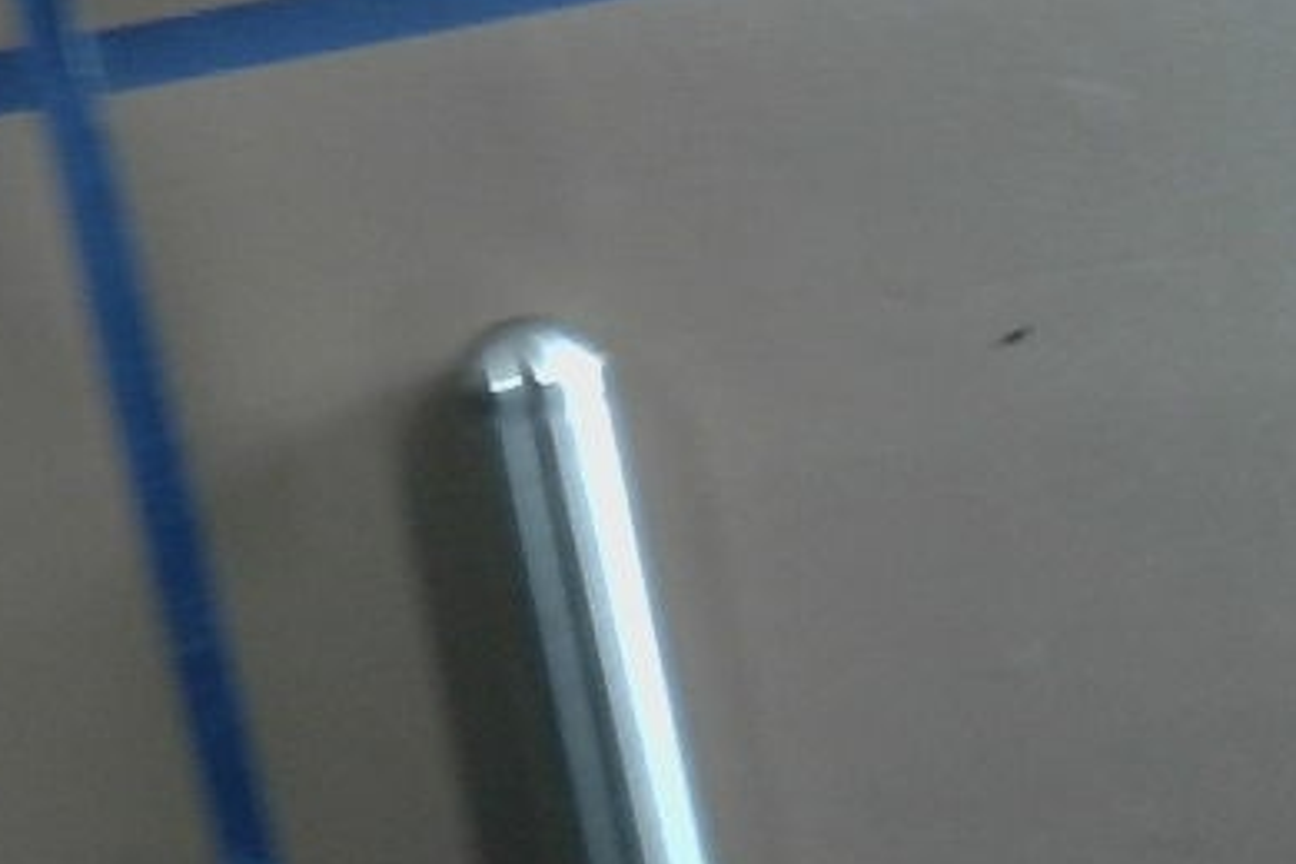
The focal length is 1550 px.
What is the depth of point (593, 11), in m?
0.236
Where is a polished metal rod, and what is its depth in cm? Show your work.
Pixel: (536, 380)
Edge pixels: (547, 680), (664, 653)
Apparent size = sqrt((664 - 547)**2 + (680 - 653)**2) = 120 px
True size ~ 1.9 cm
Distance from the camera = focal length * true size / apparent size = 1550 * 1.9 / 120 = 24.5 cm
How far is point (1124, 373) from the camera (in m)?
0.238
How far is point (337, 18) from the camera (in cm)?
23.7
